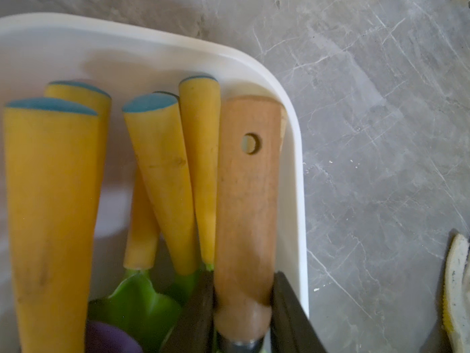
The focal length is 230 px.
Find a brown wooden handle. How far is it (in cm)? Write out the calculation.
Position in the image: (251, 115)
Opposite edges: (239, 342), (252, 95)
Apparent size = √((252 − 239)² + (342 − 95)²) = 247 px
Actual size ≈ 7.8 cm
Distance = focal length × actual size / apparent size = 230 × 7.8 / 247 = 7.3 cm
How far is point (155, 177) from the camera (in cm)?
11.0
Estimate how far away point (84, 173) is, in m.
0.078
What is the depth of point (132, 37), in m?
0.107
